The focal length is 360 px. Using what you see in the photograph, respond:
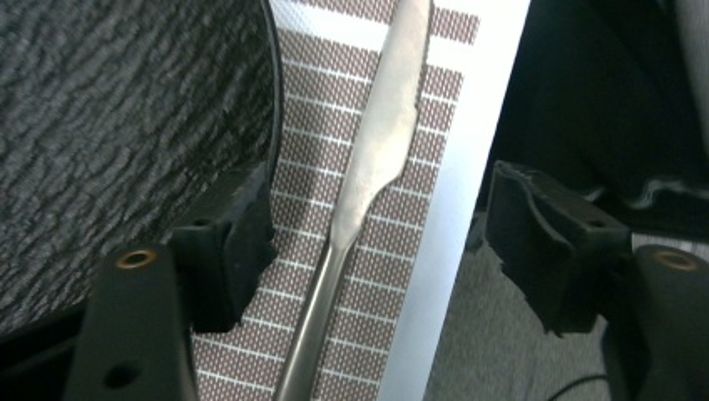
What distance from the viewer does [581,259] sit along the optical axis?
0.072 metres

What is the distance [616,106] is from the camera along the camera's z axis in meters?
0.248

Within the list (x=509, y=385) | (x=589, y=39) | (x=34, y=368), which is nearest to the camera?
(x=34, y=368)

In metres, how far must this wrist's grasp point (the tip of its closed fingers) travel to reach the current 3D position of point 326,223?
0.041

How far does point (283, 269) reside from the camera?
14.6 cm

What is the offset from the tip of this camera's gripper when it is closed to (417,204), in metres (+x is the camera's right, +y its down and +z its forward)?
(0.015, 0.000, 0.034)

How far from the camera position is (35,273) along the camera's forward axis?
13.4 cm

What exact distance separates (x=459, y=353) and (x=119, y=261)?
2.640 feet

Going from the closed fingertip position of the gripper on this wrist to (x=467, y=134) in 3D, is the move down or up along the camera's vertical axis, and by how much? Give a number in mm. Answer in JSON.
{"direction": "up", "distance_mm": 28}

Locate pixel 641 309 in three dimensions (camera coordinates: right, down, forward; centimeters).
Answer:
(4.8, 1.8, 6.1)

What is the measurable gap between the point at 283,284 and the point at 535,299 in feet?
0.312

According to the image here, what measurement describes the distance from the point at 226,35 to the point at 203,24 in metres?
0.011

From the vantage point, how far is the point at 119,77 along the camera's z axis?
0.442 ft

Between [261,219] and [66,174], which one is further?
[66,174]

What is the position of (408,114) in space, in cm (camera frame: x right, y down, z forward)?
(2.1, -3.4, 14.3)

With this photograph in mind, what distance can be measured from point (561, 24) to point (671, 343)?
257 millimetres

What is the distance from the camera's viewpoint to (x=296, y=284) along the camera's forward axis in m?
0.147

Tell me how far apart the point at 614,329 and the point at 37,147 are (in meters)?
0.188

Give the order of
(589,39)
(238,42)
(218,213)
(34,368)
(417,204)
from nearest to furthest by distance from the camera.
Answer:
(34,368)
(218,213)
(238,42)
(417,204)
(589,39)

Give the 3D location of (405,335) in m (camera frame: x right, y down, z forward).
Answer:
(0.021, 0.054, 0.147)

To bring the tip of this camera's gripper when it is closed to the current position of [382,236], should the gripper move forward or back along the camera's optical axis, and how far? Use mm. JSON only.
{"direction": "forward", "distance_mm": 34}

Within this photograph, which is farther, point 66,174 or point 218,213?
point 66,174

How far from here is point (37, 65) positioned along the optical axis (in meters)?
0.135

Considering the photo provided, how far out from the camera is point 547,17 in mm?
247

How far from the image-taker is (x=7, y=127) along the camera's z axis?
0.445 ft
